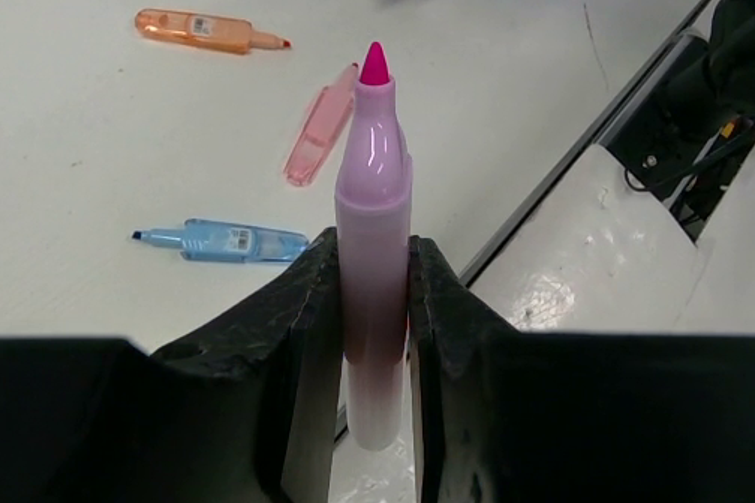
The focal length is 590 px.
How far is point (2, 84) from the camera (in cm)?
39.6
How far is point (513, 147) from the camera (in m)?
0.499
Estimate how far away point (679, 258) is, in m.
0.506
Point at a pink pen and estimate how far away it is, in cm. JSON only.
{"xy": [373, 187], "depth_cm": 10.7}
